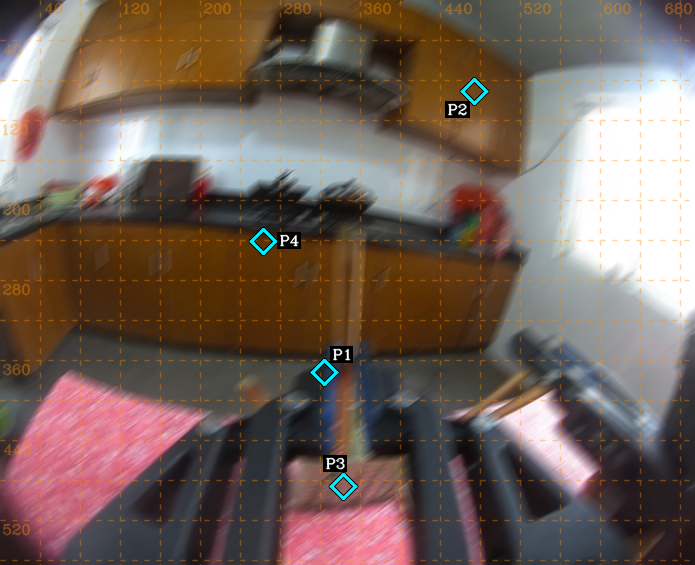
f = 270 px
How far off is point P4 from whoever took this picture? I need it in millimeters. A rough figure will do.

1205 mm.

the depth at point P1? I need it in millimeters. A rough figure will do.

91 mm.

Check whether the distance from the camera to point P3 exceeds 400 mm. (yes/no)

No.

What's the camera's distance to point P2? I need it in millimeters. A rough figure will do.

1344 mm.

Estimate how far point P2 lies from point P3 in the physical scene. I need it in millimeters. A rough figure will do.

2118 mm.

